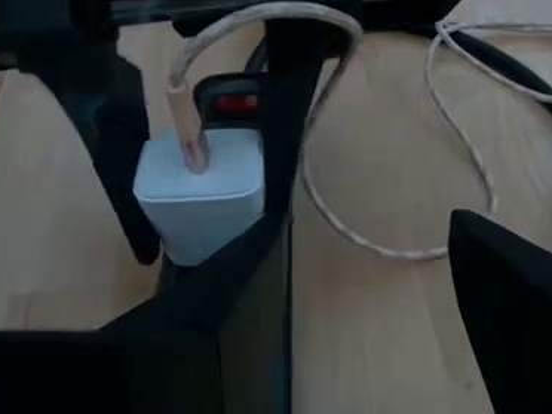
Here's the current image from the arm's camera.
How should the gripper move laterally to line up with the small white charger block at (202, 207): to the right or to the left? Answer in JSON. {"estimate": "left"}
If the camera-carrying gripper advances 0.9 inches, do the fingertips travel past the point even with the small white charger block at (202, 207)? Answer in JSON. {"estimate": false}
